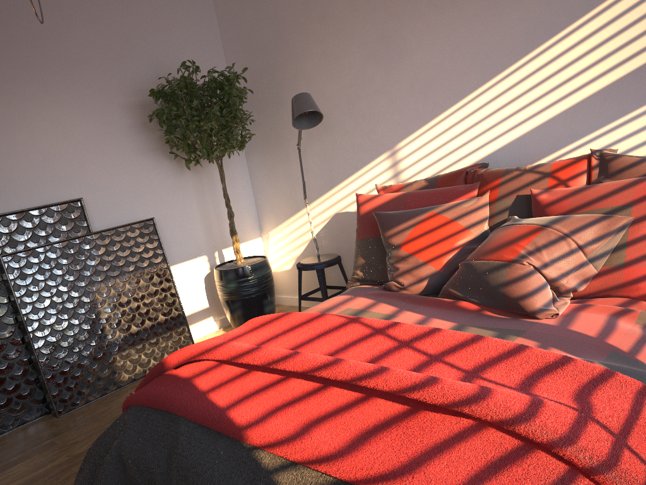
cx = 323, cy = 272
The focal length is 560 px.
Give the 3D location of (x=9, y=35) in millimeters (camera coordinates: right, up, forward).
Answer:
(-1899, 1439, 3387)

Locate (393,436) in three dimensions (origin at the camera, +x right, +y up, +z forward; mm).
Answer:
(188, -431, 1480)

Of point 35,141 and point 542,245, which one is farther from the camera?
point 35,141

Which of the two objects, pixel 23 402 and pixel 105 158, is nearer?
pixel 23 402

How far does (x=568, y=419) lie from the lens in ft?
4.31

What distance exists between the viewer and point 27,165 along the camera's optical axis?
11.4ft

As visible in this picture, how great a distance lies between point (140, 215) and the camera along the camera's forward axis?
4035 mm

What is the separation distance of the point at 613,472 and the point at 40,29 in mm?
3866

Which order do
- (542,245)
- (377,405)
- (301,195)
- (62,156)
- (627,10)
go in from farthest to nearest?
(301,195) > (62,156) > (627,10) > (542,245) > (377,405)

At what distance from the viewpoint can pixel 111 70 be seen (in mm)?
3855

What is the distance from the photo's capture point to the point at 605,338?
188 centimetres

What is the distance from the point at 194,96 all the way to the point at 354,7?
121cm

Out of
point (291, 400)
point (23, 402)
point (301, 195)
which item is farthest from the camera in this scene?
point (301, 195)

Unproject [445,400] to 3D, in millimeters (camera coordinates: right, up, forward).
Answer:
(316, -328, 1440)

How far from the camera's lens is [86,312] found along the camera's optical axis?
354 cm

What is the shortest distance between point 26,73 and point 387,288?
2613 millimetres

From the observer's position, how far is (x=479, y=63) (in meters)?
3.16

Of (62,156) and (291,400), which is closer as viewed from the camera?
(291,400)

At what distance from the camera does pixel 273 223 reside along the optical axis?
186 inches

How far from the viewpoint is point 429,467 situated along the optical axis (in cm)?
133

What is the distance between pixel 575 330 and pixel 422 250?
37.5 inches

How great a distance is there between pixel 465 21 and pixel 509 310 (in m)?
1.82

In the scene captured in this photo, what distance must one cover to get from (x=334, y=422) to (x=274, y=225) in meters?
3.23
